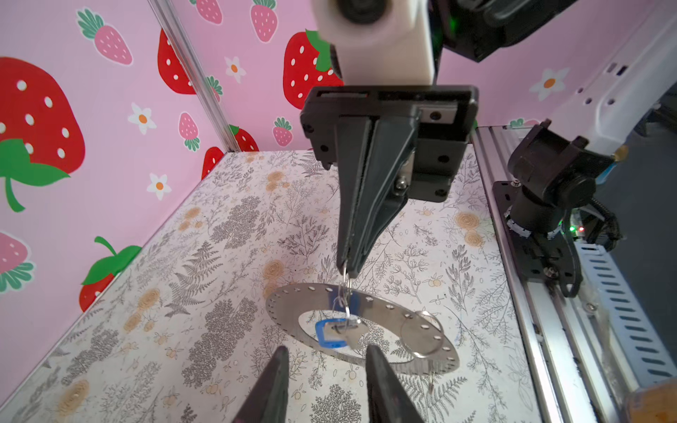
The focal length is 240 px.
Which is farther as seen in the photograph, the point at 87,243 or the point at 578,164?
the point at 87,243

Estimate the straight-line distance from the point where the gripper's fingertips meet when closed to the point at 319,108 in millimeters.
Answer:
127

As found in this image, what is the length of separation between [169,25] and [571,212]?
930 millimetres

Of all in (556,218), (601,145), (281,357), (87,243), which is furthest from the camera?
(87,243)

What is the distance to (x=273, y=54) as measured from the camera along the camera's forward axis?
23.43 inches

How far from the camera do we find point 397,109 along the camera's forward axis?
129 millimetres

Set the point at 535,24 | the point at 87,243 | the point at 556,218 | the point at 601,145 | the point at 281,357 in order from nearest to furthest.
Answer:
the point at 281,357, the point at 535,24, the point at 601,145, the point at 556,218, the point at 87,243

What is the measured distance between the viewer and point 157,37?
58.2 cm

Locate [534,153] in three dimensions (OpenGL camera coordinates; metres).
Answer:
(0.267, 0.084, -0.305)

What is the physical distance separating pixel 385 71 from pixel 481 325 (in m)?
0.320

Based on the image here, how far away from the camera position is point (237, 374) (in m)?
0.326

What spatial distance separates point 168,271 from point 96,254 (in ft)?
0.522

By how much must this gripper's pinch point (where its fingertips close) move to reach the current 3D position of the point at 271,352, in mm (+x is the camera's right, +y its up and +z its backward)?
(-80, -122, -242)

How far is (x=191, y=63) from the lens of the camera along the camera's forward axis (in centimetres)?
64.2

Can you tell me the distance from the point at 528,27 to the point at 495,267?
0.295m

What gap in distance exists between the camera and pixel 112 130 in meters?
0.504

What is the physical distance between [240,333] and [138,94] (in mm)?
565

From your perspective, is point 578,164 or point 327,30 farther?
point 578,164

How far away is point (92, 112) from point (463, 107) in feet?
2.163

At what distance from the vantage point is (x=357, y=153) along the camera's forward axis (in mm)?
129

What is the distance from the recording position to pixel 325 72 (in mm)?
594

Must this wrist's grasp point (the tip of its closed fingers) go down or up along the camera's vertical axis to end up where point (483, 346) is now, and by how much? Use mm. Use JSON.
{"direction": "down", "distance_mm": 93}

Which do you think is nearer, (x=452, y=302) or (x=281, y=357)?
(x=281, y=357)

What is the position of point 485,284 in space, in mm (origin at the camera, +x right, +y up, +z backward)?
(228, -84, -344)

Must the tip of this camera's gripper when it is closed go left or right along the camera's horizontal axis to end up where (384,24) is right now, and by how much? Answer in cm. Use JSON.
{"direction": "right", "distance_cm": 2.1}

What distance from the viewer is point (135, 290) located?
45.9cm

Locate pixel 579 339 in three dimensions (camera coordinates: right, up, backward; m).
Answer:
(0.300, -0.129, -0.280)
